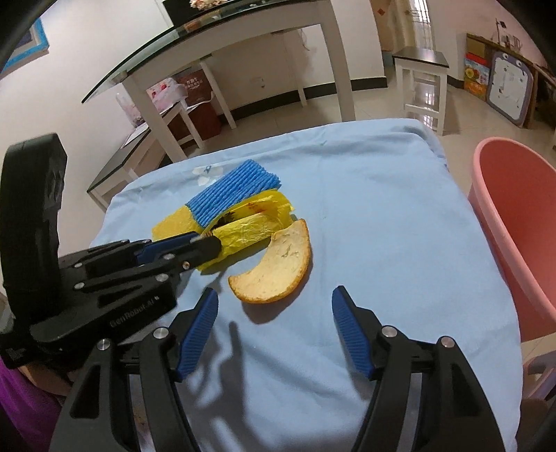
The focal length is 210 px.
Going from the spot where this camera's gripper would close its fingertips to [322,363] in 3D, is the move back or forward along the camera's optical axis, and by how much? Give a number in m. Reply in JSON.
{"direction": "back", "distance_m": 0.019}

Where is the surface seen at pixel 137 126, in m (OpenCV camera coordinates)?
(-0.979, -0.773, 1.127)

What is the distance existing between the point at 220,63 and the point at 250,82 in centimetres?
30.3

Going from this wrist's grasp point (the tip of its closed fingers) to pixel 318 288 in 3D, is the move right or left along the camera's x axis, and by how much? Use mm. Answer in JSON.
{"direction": "right", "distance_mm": 27}

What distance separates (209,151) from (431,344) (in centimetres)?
162.1

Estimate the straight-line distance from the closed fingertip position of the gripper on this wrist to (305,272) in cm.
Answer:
2.7

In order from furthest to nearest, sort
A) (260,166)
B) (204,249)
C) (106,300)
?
(260,166)
(204,249)
(106,300)

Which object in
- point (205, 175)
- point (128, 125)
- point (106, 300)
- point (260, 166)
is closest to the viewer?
point (106, 300)

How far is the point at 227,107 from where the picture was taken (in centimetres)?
154.9

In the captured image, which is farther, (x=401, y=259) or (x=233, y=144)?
(x=233, y=144)

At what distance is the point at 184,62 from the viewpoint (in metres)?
0.411

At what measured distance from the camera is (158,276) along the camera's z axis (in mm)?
92

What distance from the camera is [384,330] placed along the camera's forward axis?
2.88 inches

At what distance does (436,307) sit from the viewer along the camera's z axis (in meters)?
0.102

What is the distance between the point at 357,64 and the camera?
1279 millimetres

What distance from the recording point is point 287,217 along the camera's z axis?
0.559 feet

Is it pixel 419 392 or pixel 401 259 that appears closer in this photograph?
pixel 419 392

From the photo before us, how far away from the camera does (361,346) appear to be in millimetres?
75

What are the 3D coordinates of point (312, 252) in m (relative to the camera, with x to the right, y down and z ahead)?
(0.027, 0.012, 0.160)

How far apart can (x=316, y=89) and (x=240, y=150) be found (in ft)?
5.482

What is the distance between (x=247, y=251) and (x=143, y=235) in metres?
0.168

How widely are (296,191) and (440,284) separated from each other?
0.495 ft

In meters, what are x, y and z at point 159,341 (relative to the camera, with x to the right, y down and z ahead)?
(-0.046, 0.041, 0.067)

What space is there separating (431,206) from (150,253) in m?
0.225

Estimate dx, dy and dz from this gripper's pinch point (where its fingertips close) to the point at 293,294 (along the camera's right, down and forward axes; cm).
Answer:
(1.1, 0.4, 1.5)

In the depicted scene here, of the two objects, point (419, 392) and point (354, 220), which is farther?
point (354, 220)

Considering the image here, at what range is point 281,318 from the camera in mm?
136
